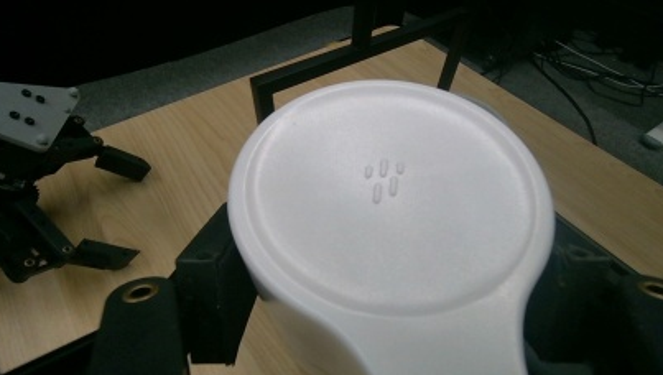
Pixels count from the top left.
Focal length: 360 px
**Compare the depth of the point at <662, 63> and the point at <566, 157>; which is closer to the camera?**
The point at <566, 157>

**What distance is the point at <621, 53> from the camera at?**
1.76 meters

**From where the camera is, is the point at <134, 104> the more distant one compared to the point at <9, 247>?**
Yes

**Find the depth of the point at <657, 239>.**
0.33 meters

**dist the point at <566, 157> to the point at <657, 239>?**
0.11 meters

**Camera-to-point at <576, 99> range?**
1.52 meters

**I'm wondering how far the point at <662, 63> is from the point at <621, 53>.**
0.18 meters

